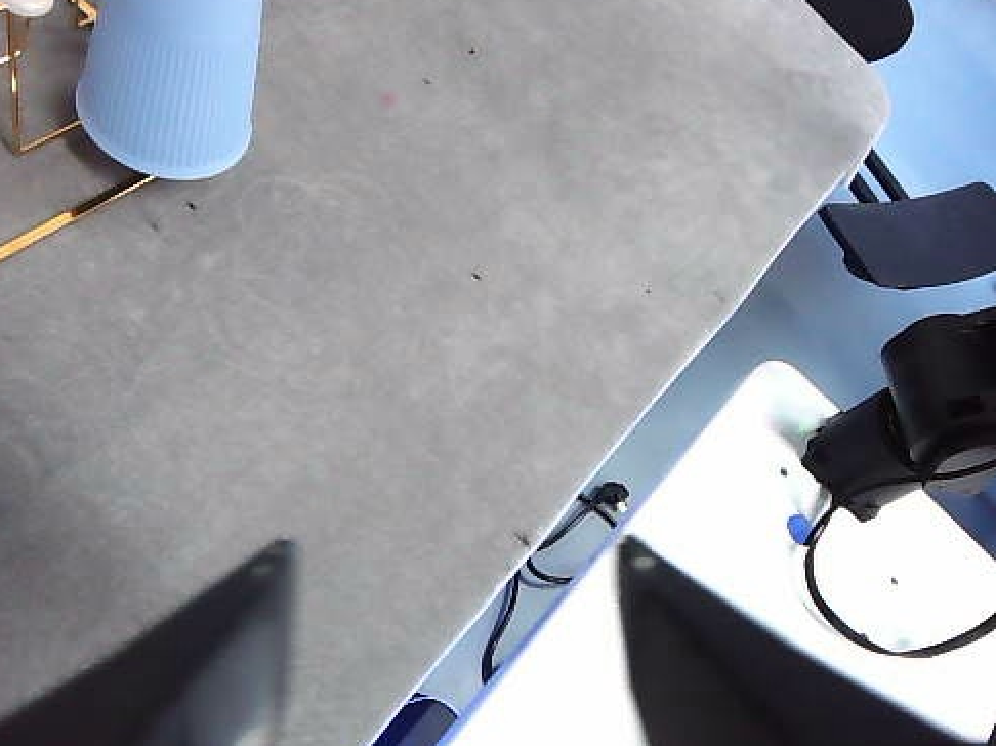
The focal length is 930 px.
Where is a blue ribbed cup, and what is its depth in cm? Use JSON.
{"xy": [162, 101], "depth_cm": 41.7}
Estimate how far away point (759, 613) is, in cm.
52.0
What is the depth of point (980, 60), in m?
2.781
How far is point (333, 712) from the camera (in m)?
0.406
